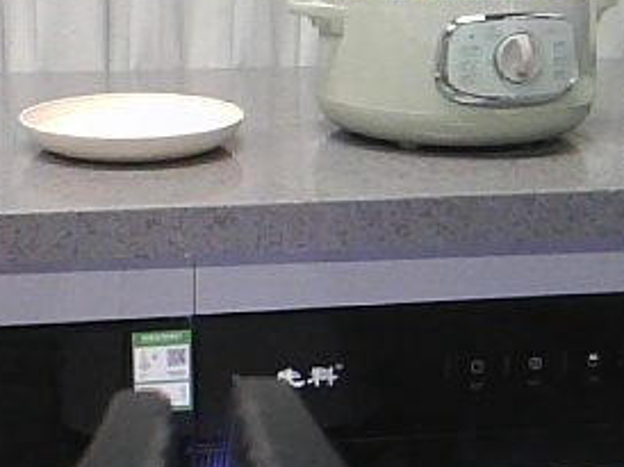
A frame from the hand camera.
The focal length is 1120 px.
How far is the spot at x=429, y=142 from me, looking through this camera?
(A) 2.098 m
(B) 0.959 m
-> (B) 0.959 m
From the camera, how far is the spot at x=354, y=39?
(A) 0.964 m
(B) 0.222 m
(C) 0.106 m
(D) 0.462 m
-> (A) 0.964 m
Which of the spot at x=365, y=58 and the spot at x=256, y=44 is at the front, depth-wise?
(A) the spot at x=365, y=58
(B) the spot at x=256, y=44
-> (A) the spot at x=365, y=58
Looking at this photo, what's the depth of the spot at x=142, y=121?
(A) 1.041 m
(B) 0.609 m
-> (A) 1.041 m
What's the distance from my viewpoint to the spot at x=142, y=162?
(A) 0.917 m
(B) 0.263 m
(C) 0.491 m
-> (A) 0.917 m
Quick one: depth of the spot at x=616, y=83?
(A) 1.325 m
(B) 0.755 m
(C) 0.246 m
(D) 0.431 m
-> (A) 1.325 m
